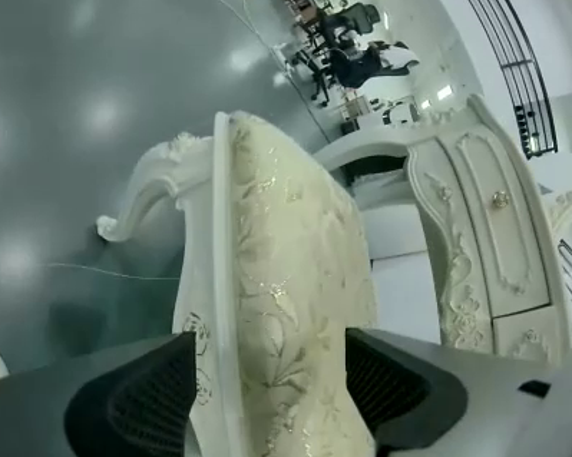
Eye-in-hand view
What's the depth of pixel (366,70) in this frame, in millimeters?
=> ~1783 millimeters.
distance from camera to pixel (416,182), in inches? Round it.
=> ~17 inches.
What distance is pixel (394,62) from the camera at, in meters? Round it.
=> ~1.75 meters.
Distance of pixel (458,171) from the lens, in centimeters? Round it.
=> ~38 centimeters.
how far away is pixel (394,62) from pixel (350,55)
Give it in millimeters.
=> ~519 millimeters.
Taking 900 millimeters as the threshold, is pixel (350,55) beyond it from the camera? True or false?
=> True.
